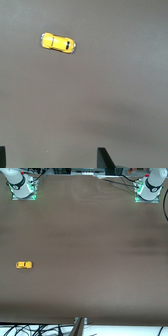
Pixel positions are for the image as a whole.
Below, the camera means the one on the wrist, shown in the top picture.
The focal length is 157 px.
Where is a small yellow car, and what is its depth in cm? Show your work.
Pixel: (58, 42)
Edges: (41, 38), (74, 47)
Apparent span = sqrt((74 - 41)^2 + (47 - 38)^2) = 34 px
True span ≈ 11.5 cm
Depth = focal length * true span / apparent span = 157 * 11.5 / 34 = 53.1 cm
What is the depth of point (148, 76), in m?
0.534
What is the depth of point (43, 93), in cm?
57.6
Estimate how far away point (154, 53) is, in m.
0.513
